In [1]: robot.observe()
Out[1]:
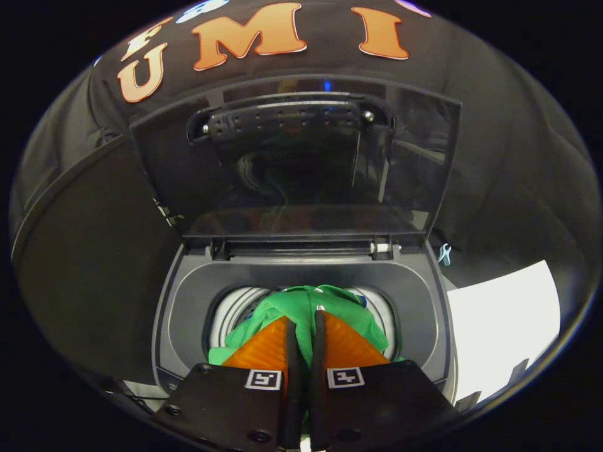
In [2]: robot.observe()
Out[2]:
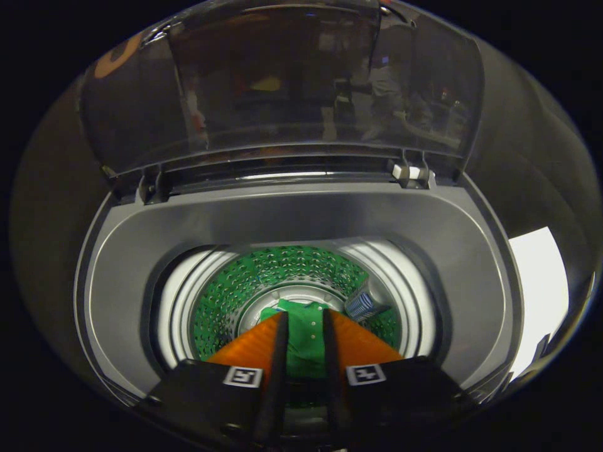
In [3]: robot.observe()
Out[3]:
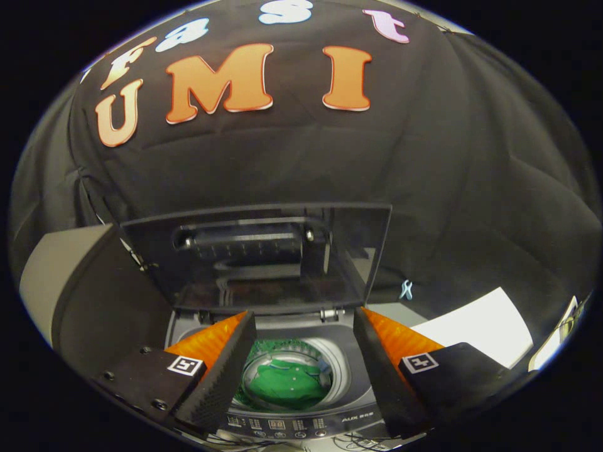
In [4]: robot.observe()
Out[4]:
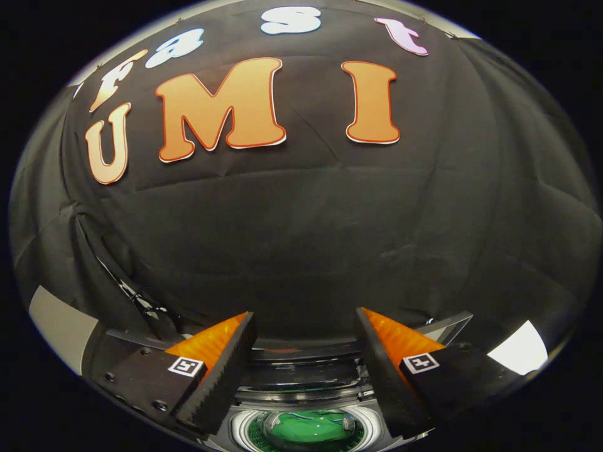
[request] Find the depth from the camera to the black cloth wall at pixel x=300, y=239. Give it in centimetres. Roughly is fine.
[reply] 63
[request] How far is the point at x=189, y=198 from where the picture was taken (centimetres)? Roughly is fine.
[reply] 55
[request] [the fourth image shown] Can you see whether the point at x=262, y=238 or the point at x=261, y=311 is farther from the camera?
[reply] point at x=261, y=311
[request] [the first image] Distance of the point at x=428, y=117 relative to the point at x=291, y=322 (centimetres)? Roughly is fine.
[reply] 25
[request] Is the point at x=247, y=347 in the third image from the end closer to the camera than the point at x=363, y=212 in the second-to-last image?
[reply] yes
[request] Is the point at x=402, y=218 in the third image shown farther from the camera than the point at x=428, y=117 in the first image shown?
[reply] yes
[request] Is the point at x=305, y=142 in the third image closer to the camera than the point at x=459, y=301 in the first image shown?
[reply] no
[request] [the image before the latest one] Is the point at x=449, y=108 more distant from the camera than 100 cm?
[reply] no
